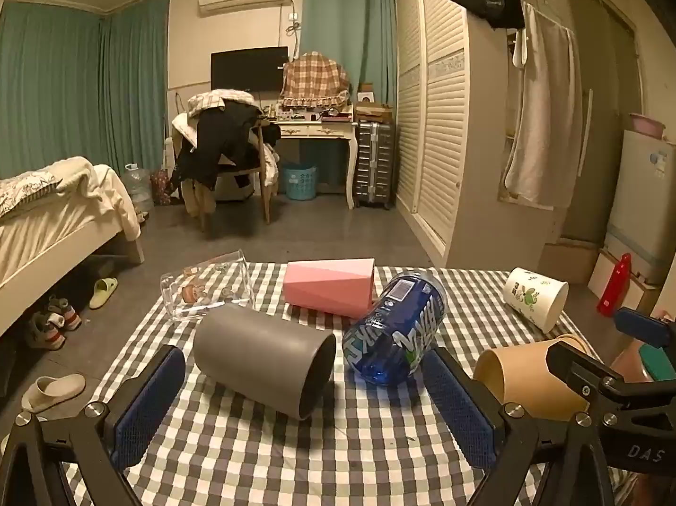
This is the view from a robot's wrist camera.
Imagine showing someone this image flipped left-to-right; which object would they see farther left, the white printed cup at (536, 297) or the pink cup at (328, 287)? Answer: the white printed cup
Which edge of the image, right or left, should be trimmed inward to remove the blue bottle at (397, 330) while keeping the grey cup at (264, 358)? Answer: right
